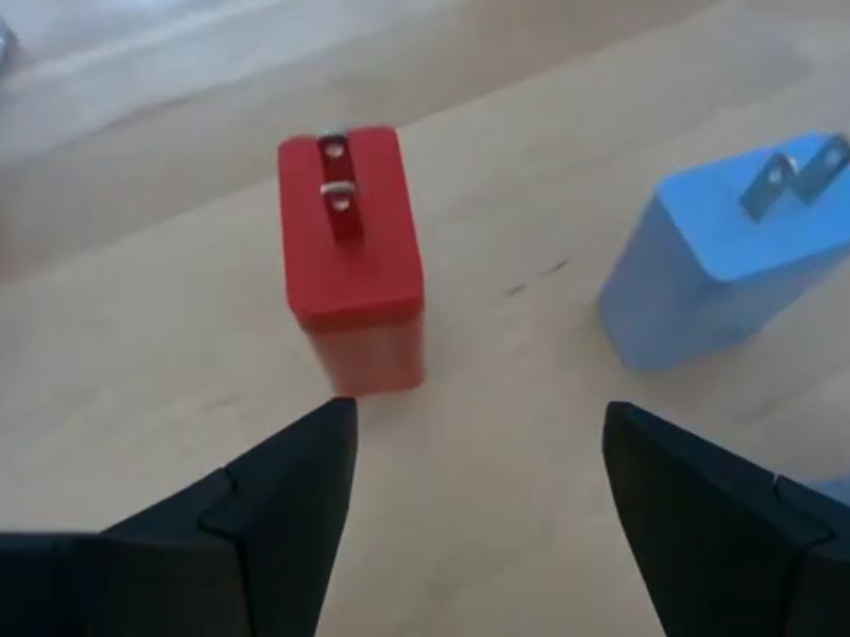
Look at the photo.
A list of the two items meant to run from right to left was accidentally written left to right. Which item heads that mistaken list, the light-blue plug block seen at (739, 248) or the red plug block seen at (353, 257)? the red plug block
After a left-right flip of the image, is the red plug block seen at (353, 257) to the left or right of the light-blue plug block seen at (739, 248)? right
